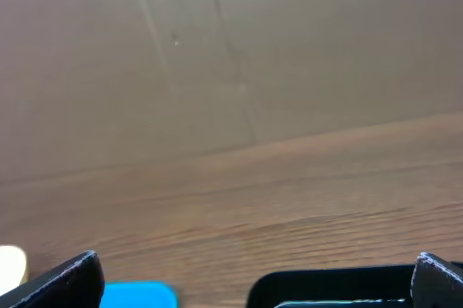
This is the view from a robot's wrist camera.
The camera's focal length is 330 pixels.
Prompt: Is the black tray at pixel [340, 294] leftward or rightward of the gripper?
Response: right

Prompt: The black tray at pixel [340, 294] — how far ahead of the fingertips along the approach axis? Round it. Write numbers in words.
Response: thirteen centimetres

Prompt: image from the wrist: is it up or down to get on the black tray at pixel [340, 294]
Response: down

